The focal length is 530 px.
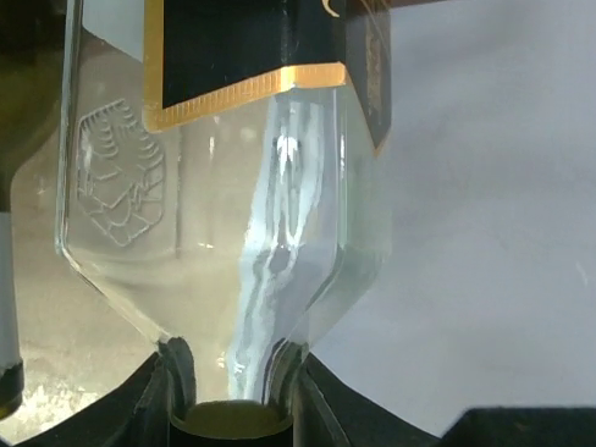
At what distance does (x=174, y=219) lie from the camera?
10.4cm

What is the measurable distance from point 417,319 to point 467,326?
3.1 cm

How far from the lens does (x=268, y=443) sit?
0.10m

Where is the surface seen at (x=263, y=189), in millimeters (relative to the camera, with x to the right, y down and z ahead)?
(-7, -6, 99)

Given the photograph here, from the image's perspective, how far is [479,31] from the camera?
0.804ft

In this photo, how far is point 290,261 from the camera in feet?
0.34

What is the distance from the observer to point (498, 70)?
232mm

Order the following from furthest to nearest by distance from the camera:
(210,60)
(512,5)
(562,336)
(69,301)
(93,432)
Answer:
1. (69,301)
2. (512,5)
3. (562,336)
4. (210,60)
5. (93,432)

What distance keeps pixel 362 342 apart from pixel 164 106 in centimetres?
21.3

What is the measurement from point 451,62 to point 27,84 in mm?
190

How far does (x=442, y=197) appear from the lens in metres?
0.25

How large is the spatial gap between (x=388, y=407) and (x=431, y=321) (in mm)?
51

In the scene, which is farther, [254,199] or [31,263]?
[31,263]

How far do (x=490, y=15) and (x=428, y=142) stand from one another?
61 mm

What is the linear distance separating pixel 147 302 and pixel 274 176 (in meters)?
0.04

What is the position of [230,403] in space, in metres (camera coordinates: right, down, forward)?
(-0.014, 0.036, 0.104)

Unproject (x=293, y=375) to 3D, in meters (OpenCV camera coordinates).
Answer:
(-0.001, 0.032, 0.111)

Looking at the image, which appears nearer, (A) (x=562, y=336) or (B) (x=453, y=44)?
(A) (x=562, y=336)

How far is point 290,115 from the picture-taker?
0.10m

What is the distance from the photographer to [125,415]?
8.4 cm

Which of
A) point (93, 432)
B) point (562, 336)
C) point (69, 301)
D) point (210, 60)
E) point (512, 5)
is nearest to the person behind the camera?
point (93, 432)

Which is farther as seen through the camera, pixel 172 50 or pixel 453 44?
pixel 453 44

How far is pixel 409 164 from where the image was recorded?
275 mm
